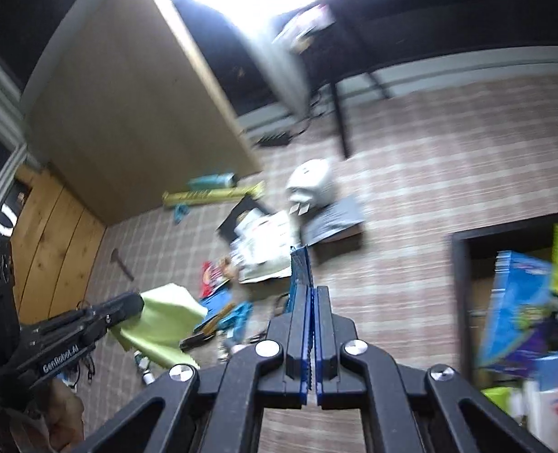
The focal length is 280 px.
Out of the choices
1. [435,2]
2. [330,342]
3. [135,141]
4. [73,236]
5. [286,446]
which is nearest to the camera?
[330,342]

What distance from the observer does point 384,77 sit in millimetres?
419

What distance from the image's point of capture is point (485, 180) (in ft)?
0.866

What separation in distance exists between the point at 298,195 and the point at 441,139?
0.213 meters

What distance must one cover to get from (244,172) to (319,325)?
409 millimetres

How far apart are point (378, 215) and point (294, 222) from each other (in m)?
0.111

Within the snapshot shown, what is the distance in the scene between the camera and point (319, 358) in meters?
0.076

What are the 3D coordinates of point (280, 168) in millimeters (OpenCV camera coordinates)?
(2, -94, 450)

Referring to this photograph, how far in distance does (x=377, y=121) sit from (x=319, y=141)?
101 millimetres

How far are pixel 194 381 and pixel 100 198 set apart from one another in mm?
728

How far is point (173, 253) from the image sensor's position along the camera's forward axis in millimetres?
484

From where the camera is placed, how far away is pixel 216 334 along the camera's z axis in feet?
1.155

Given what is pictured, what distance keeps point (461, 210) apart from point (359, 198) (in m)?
0.130

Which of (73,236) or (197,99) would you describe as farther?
(73,236)

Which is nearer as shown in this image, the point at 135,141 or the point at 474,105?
the point at 474,105

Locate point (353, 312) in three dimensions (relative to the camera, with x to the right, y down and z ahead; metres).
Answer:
(0.077, 0.091, 0.278)

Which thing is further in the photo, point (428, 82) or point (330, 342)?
point (428, 82)

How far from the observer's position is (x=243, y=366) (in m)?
0.071

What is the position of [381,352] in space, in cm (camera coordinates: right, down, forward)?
(2.9, 3.7, 7.3)

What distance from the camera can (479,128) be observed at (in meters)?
0.297

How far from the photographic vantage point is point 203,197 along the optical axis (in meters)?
0.498

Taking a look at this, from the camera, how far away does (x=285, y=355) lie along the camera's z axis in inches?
3.14

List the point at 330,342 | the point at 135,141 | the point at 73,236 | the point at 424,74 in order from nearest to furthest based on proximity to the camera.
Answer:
the point at 330,342, the point at 424,74, the point at 135,141, the point at 73,236
